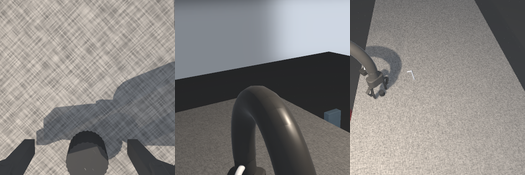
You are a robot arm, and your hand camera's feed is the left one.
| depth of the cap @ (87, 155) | 12.1 cm. |
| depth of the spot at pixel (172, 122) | 14.3 cm. |
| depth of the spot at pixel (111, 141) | 14.4 cm. |
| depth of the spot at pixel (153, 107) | 14.2 cm. |
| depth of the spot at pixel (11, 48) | 13.7 cm. |
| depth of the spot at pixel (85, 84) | 14.0 cm. |
